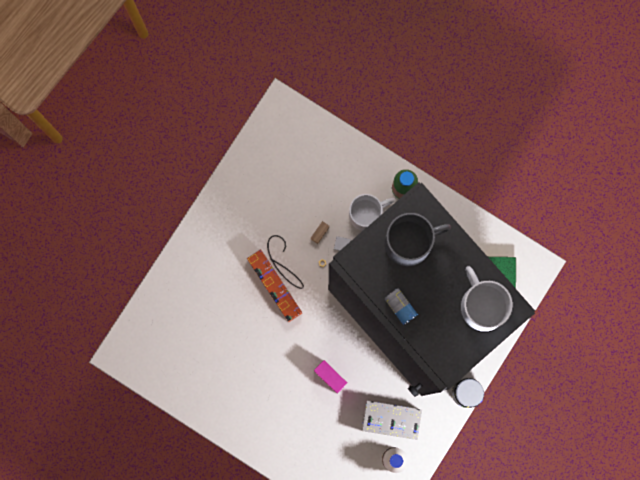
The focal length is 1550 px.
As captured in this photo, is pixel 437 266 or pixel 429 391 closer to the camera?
pixel 437 266

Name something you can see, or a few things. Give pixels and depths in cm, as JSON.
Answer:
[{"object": "box", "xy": [391, 420], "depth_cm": 341.6}]

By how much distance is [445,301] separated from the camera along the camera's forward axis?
9.534 ft

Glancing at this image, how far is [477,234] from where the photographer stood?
3540 mm

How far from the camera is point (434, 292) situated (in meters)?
2.908

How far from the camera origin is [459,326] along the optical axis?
2.901 m

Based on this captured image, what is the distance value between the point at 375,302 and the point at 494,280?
0.745 ft

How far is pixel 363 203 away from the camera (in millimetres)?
3545

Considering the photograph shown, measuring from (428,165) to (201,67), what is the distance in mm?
691

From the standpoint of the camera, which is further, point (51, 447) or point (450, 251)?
point (51, 447)

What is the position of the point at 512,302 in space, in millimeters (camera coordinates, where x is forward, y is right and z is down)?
(2905, 360, 117)

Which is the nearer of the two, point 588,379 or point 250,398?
point 250,398

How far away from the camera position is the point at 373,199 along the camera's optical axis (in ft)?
11.487

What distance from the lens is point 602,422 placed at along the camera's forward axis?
13.867 ft

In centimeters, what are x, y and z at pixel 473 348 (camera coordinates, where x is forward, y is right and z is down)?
(289.6, 28.6, 20.2)

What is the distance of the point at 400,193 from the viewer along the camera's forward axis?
3463 mm

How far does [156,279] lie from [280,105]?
1.609 ft

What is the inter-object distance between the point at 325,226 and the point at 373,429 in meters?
0.470
